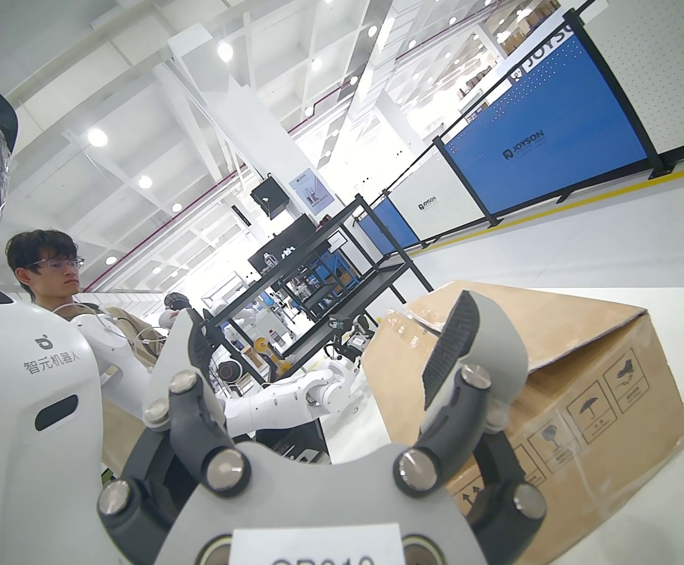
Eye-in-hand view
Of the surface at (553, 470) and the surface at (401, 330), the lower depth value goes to the surface at (553, 470).
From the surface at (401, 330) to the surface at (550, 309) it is 19.5 centimetres.
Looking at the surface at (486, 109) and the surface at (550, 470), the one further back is the surface at (486, 109).
